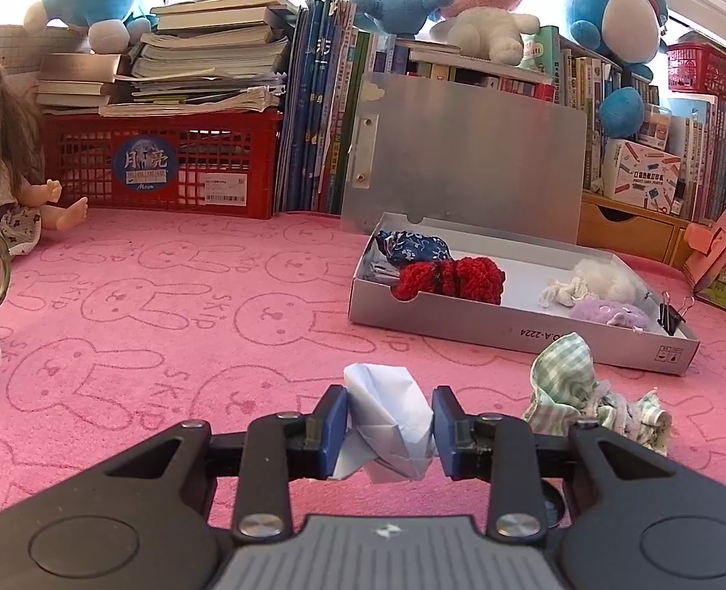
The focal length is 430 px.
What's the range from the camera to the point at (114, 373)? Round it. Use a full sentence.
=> The camera sees the point at (114, 373) at a depth of 0.23 meters.
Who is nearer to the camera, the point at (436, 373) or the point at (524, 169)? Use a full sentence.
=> Of the point at (436, 373) and the point at (524, 169), the one in front from the camera's view is the point at (436, 373).
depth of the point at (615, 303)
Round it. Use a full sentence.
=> From the viewpoint of this photo, the point at (615, 303) is 0.32 meters away.
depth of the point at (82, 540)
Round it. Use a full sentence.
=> The distance between the camera and the point at (82, 540) comes out to 0.05 meters.
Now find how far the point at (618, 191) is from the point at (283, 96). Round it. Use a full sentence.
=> A straight line from the point at (283, 96) to the point at (618, 191) would be 0.50 meters long.
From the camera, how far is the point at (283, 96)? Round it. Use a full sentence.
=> Looking through the camera, the point at (283, 96) is about 0.50 meters away.
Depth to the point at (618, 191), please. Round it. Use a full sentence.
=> The point at (618, 191) is at a depth of 0.56 meters.
